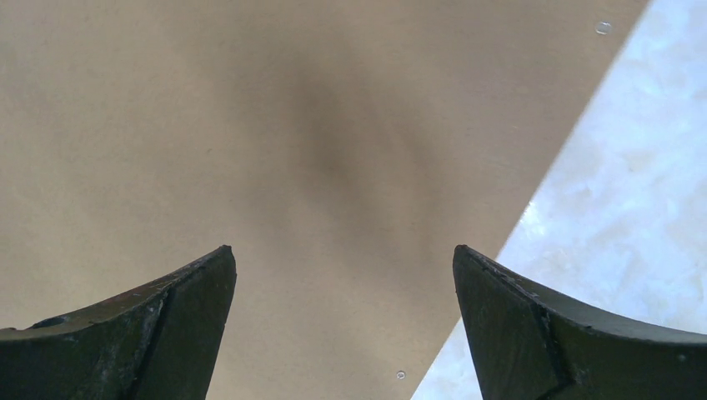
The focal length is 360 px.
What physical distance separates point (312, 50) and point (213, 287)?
11.5cm

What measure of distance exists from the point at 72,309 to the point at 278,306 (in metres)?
0.134

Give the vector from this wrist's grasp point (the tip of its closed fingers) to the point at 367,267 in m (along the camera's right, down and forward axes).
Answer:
(0.011, 0.015, 0.048)

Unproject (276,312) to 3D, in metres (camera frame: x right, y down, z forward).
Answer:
(-0.045, 0.065, 0.210)

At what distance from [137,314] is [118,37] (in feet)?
0.524

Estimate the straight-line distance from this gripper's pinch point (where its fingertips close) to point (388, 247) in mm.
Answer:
50

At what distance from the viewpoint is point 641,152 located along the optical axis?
0.169m

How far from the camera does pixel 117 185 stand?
198 mm

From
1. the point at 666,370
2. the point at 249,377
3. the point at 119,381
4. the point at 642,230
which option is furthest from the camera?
the point at 249,377

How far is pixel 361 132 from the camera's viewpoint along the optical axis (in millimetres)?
178

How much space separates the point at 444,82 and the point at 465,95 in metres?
0.011

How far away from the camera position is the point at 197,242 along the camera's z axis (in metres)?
0.203

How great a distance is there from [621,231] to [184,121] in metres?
0.229

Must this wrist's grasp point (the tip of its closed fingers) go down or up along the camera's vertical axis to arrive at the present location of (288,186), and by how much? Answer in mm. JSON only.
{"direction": "up", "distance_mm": 29}

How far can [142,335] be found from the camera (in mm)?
81

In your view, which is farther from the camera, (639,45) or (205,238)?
(205,238)

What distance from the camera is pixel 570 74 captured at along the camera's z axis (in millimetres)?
162

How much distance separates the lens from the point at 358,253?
19.6 centimetres

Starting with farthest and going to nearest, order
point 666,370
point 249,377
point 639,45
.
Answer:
1. point 249,377
2. point 639,45
3. point 666,370

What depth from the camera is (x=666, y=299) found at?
7.37 inches

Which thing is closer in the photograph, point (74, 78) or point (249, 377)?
point (74, 78)

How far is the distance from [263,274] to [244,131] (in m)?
0.080

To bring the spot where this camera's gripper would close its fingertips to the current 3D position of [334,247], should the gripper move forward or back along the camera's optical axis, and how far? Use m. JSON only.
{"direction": "forward", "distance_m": 0.047}

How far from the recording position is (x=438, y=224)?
0.613 feet

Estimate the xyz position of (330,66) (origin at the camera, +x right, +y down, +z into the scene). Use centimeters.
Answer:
(-1.1, -6.5, 17.1)

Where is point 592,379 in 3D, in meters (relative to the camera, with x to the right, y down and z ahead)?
(0.043, 0.032, 0.064)

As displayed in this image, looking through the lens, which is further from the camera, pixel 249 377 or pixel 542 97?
pixel 249 377
